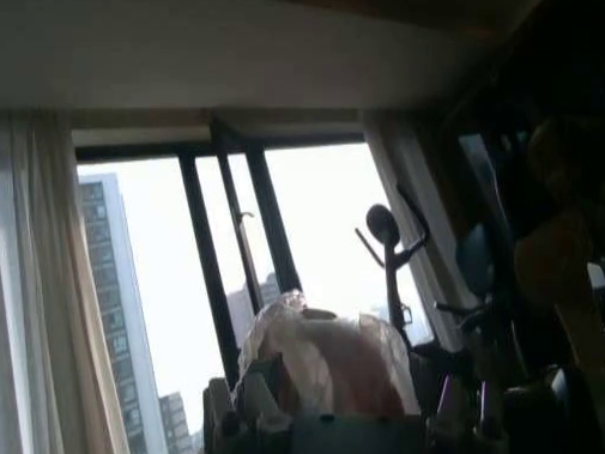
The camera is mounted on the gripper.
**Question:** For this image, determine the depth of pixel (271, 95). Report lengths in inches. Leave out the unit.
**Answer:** 122

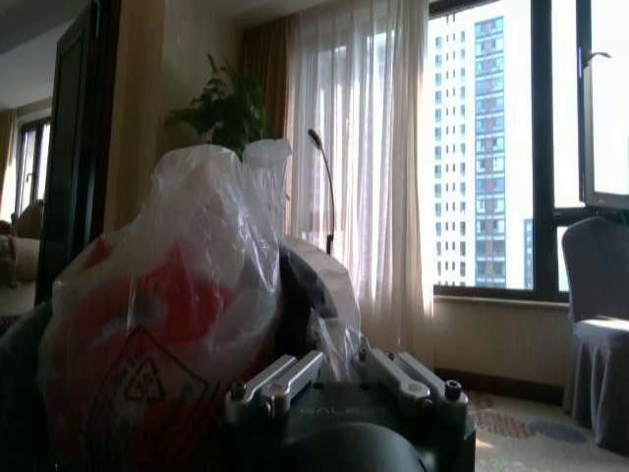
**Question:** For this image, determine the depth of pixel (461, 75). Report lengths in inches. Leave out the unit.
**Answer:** 99

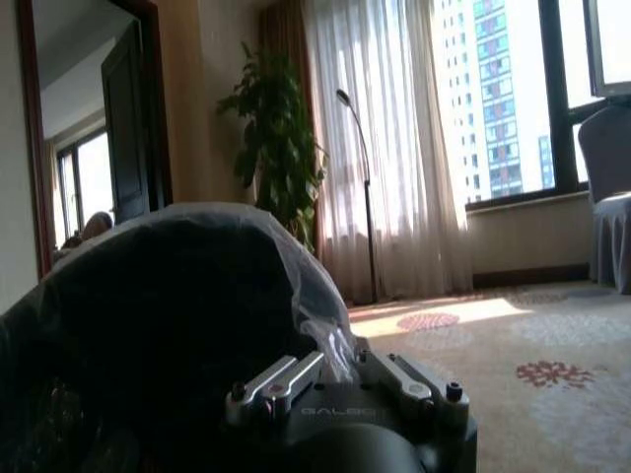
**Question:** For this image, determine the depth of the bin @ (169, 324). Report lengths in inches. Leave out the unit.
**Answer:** 8

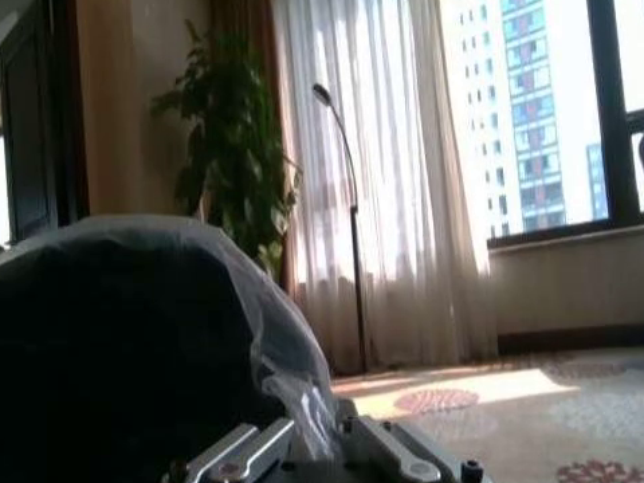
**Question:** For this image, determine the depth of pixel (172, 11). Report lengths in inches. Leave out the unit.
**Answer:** 113

